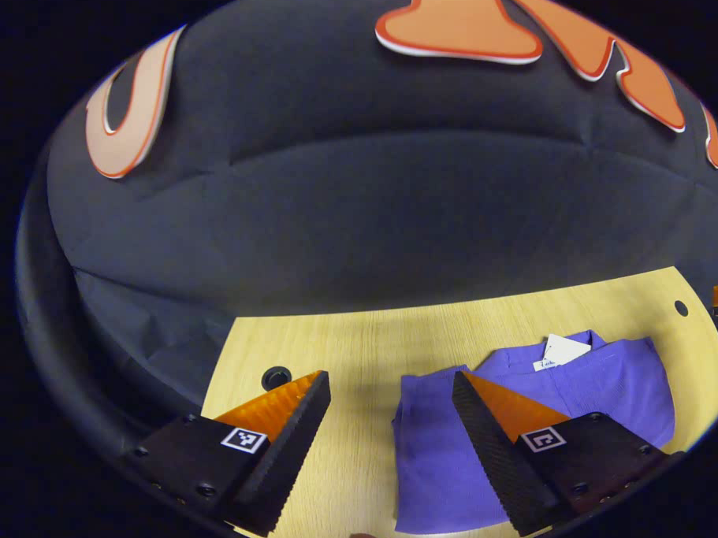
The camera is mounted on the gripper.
**Question:** What depth does the camera see the point at x=533, y=413 at in centimetres? Round it. Don't use digits.
**Answer:** seven centimetres

**Question:** How far is the point at x=518, y=335 located from the point at x=474, y=344 in centimetres? Round it. Don't use digits.
**Answer:** seven centimetres

**Question:** Which is further into the scene, the point at x=406, y=198 or the point at x=518, y=335?
**Answer:** the point at x=518, y=335

